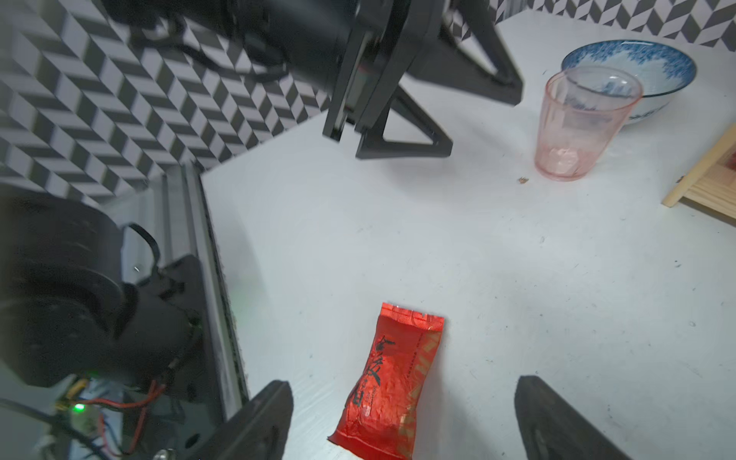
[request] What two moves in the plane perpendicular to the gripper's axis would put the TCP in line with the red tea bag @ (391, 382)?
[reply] 0.4cm to the right, then 7.0cm down
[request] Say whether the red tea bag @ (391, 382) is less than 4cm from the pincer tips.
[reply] no
